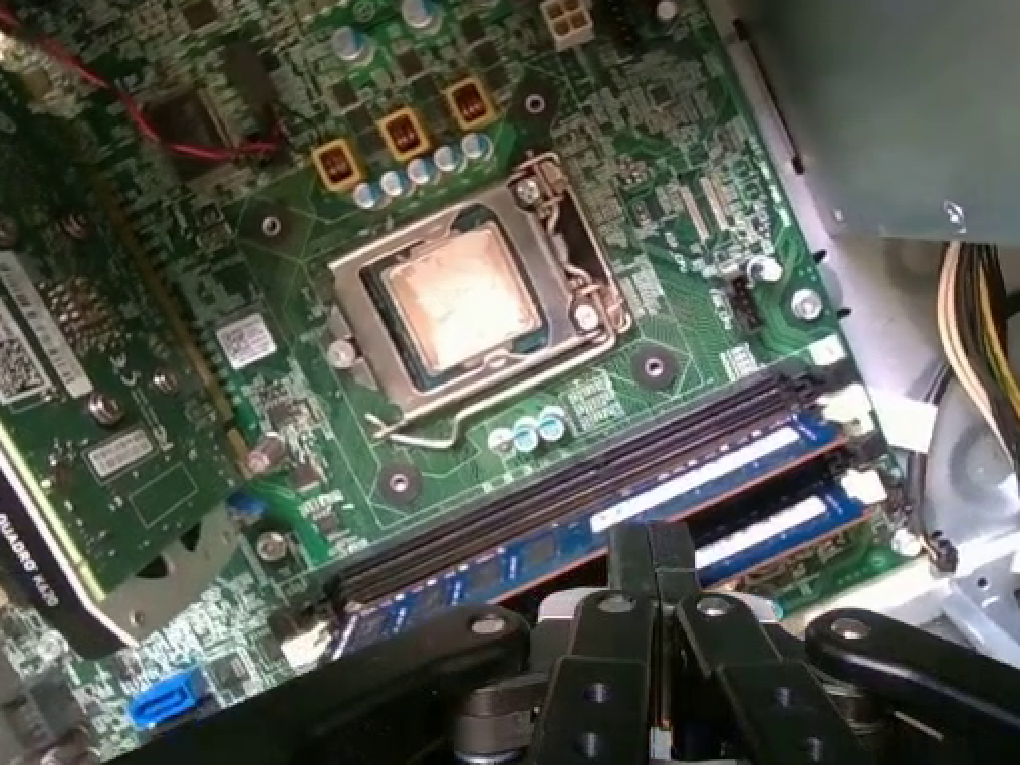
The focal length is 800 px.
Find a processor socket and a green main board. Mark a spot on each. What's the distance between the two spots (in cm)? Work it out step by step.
Processor socket: pixel (486, 300), depth ≈ 20.3 cm
Green main board: pixel (643, 115), depth ≈ 20.3 cm
Gap in the image plane ≈ 6.2 cm
Depth gap = 20.3 − 20.3 = 0.0 cm
Straight-line distance = √(gap in the image plane² + depth gap²) = √(6.2² + 0.0²) = 6.2 cm
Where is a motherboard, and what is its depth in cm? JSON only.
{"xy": [378, 219], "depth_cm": 20.4}
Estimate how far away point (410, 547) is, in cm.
21.1
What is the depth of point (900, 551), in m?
0.22
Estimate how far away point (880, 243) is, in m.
0.22
